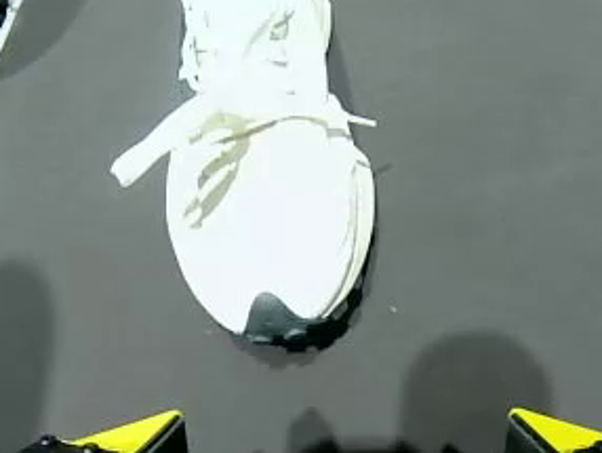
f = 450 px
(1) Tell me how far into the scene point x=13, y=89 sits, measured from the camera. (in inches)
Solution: ~16.3 in
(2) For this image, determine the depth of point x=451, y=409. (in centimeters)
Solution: ~18.8 cm
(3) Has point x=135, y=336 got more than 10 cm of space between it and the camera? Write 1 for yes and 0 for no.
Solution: 1
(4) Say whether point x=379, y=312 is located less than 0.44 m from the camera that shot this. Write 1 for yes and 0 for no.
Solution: 1
